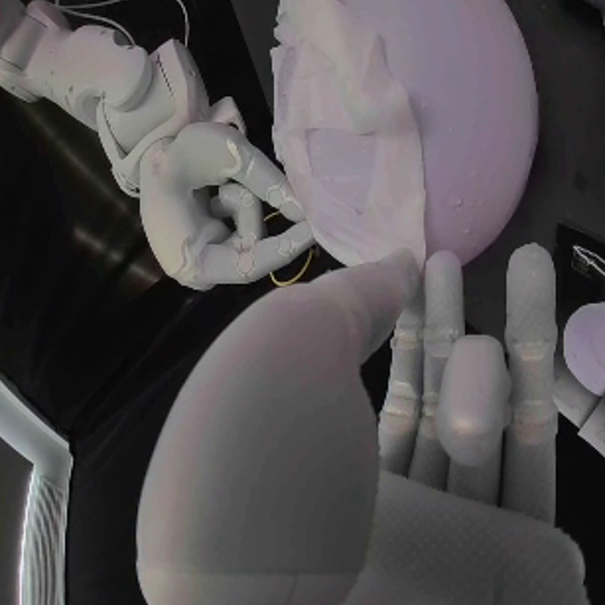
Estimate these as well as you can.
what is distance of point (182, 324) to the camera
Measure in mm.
About 1264 mm.
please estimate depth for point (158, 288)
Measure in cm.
About 125.2 cm.
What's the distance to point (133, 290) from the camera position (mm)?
About 1179 mm.
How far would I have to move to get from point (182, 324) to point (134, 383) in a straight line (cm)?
About 34.5 cm.
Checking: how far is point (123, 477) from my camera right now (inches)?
About 35.0 in.
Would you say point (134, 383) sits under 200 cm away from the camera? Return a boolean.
True
